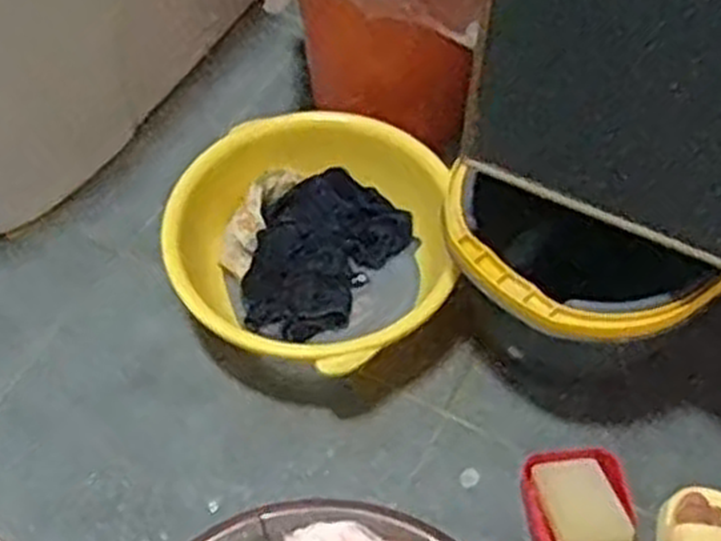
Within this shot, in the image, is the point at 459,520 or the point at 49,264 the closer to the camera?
the point at 459,520

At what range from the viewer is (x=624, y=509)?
795 mm

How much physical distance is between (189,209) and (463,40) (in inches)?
12.18

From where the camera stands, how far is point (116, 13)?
1035 millimetres

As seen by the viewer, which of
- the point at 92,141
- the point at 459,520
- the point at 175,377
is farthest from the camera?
the point at 92,141

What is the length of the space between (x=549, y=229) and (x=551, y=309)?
1.002 ft

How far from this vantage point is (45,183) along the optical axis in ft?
3.387

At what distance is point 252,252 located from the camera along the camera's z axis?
0.964 meters

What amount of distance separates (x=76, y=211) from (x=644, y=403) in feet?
2.134

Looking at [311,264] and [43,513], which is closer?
[43,513]

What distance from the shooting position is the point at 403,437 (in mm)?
879

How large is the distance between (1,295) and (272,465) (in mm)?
366

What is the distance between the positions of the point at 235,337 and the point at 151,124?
0.379 m

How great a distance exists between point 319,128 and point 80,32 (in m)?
0.301

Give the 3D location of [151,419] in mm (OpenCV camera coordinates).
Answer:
(-210, 149, 908)

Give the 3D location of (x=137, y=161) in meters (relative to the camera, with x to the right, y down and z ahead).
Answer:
(-0.269, -0.131, 1.097)

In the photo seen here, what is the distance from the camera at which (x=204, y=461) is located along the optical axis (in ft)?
2.900

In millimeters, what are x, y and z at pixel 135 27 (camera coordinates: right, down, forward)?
(-261, -281, 1054)

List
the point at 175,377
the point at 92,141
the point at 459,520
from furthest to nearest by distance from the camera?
1. the point at 92,141
2. the point at 175,377
3. the point at 459,520

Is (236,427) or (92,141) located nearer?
(236,427)

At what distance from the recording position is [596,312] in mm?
757

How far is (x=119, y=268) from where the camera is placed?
1001 mm

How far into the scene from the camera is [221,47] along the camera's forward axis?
1.132 meters
